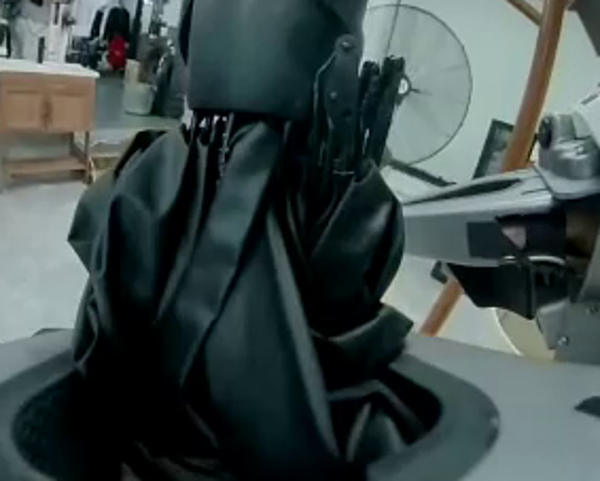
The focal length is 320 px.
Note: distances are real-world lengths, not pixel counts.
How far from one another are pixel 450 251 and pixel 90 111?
208.7 cm

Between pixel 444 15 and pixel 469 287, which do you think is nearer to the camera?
pixel 469 287

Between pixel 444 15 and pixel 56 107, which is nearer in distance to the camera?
pixel 56 107

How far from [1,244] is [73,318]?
23.75 inches

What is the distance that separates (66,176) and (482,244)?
2.384m

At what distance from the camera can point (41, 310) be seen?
0.976 metres

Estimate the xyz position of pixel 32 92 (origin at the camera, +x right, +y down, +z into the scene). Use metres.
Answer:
(-1.462, -0.771, 1.234)

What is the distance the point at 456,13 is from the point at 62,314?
3.320 metres

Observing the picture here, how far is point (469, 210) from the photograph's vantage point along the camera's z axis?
6.69 inches

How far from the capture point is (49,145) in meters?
1.724

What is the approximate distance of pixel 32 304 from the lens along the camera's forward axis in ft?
3.188

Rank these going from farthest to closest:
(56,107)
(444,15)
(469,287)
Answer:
(444,15) → (56,107) → (469,287)

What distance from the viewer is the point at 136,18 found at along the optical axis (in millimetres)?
4473

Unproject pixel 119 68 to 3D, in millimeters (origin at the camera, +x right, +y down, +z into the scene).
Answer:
(-3174, -3027, 4536)

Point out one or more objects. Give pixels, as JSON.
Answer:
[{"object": "umbrella", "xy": [246, 242]}]

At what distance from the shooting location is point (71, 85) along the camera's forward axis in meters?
1.387

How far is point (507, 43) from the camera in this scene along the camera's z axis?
2108 millimetres

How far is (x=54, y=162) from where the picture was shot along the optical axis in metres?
1.681
